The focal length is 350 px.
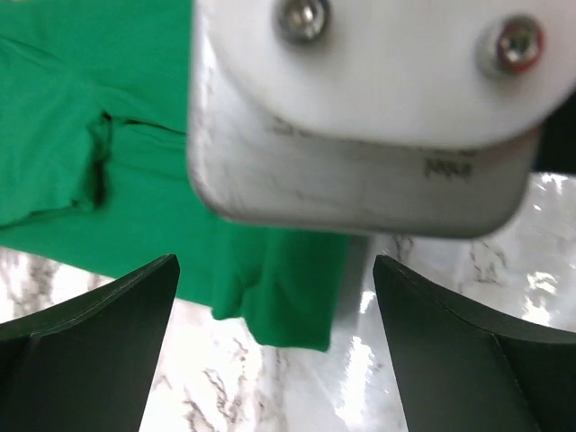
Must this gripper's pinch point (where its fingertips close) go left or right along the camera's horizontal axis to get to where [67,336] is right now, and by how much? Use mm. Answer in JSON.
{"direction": "left", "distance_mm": 43}

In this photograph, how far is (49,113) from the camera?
0.284 meters

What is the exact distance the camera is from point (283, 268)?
0.158 m

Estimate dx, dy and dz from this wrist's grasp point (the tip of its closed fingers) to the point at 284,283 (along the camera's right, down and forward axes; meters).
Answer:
(0.004, 0.010, 0.011)

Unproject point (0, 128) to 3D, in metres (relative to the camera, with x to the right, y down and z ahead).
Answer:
(-0.255, -0.081, 0.307)

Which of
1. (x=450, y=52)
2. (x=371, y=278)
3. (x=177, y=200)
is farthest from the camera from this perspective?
(x=177, y=200)

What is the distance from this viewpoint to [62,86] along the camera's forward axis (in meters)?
0.279

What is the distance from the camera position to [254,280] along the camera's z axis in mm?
179

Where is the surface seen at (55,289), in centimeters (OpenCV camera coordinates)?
(-19.4, 5.7, 28.8)

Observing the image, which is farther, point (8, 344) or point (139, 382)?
point (139, 382)

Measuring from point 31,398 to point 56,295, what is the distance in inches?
10.41

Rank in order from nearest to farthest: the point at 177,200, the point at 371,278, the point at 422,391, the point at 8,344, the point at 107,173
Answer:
1. the point at 8,344
2. the point at 422,391
3. the point at 371,278
4. the point at 177,200
5. the point at 107,173

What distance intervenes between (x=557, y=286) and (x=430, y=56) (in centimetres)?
17.1

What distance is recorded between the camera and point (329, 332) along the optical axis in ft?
0.571

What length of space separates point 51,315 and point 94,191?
20.1cm

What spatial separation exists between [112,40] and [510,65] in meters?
0.304

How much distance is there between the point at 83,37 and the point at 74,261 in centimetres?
17.7

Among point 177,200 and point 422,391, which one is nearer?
point 422,391

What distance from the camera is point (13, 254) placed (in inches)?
12.29

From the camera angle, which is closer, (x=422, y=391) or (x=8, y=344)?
(x=8, y=344)

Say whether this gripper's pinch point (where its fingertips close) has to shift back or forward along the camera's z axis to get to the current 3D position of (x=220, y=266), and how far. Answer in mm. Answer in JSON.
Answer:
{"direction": "forward", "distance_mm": 47}

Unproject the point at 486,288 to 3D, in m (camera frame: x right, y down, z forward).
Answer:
(0.094, 0.033, 0.168)

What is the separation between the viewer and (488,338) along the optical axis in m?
0.066

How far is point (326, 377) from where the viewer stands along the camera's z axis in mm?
196

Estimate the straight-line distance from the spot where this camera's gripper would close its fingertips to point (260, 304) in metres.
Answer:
0.029

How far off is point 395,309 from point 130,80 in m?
0.241

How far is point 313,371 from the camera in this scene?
199 millimetres
